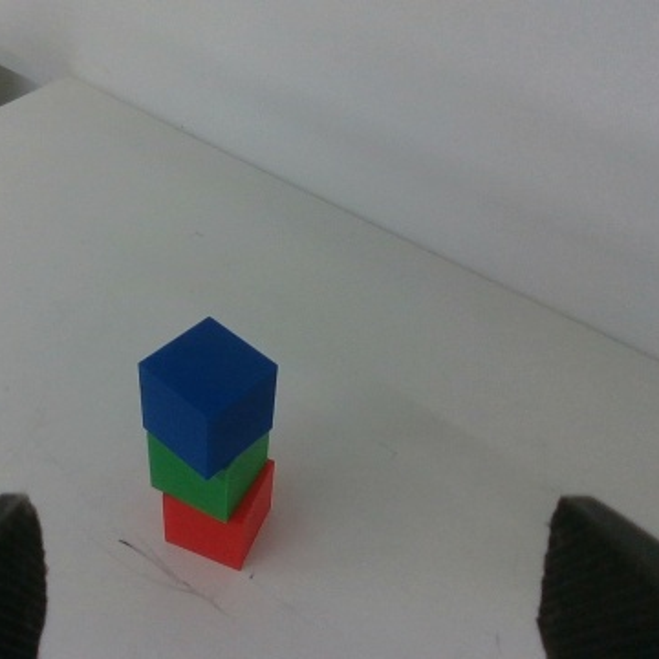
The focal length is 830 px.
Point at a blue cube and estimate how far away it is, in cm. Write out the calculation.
Location: (207, 376)
Edge pixels: (165, 443), (247, 345)
Apparent size = sqrt((247 - 165)^2 + (443 - 345)^2) = 128 px
True size ≈ 6.4 cm
Distance = focal length * true size / apparent size = 830 * 6.4 / 128 = 41.5 cm
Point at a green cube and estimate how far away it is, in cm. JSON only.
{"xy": [215, 493], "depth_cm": 43.3}
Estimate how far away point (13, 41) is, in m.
0.932
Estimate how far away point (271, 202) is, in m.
0.751
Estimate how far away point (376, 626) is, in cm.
46.6
